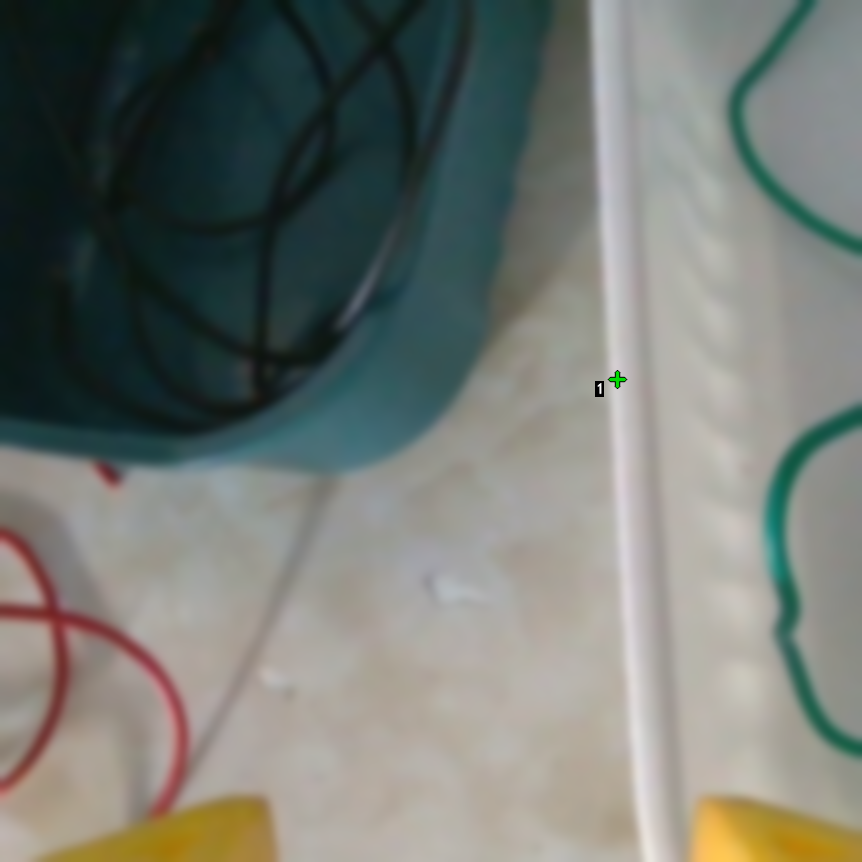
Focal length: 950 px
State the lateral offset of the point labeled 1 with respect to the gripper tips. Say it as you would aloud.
Two centimetres to the right
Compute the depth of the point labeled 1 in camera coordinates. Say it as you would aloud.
Fifteen centimetres
